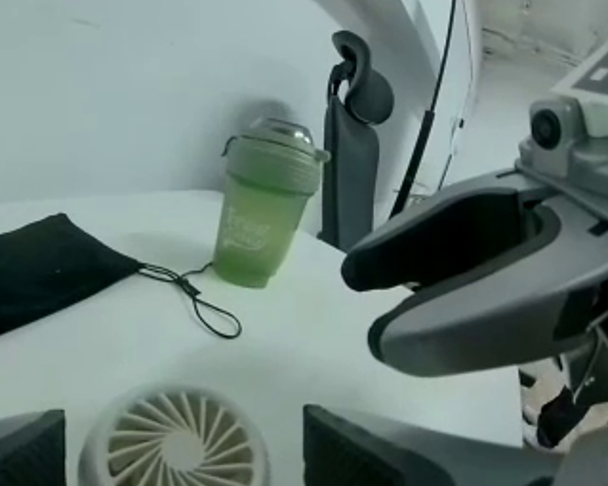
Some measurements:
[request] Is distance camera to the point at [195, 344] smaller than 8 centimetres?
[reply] No
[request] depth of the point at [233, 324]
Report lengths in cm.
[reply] 21.9 centimetres
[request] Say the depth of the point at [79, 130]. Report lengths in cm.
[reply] 36.6 centimetres
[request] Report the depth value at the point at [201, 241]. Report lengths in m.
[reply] 0.346 metres
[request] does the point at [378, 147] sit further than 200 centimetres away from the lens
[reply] No
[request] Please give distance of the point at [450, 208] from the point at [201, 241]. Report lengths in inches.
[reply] 11.0 inches
